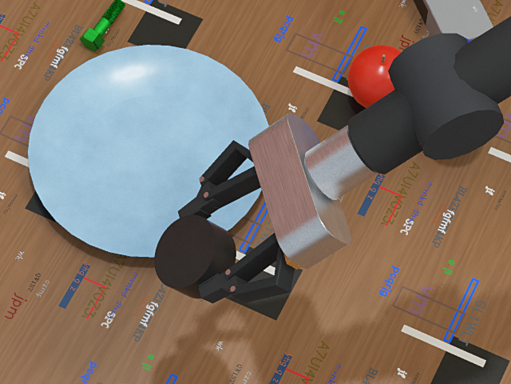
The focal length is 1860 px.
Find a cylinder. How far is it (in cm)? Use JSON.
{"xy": [192, 254], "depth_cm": 141.1}
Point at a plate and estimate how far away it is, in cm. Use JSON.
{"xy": [138, 143], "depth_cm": 167.6}
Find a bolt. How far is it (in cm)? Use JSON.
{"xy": [101, 26], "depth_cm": 172.2}
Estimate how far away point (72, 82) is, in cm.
169.2
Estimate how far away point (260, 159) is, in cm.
139.1
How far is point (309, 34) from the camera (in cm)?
173.7
